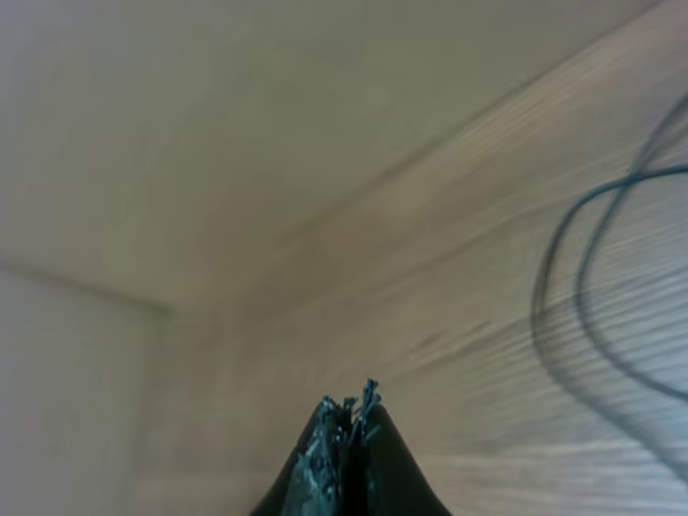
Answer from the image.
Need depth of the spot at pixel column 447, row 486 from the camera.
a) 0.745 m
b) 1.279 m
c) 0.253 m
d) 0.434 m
d) 0.434 m

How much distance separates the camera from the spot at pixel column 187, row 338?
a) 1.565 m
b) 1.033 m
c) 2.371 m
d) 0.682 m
b) 1.033 m

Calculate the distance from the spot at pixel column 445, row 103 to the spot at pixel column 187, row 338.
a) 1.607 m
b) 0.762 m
b) 0.762 m

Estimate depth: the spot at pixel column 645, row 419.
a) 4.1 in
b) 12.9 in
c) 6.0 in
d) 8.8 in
b) 12.9 in

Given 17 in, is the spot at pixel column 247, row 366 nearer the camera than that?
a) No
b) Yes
a) No

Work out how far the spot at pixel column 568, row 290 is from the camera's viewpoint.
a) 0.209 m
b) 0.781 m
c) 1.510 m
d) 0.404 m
d) 0.404 m

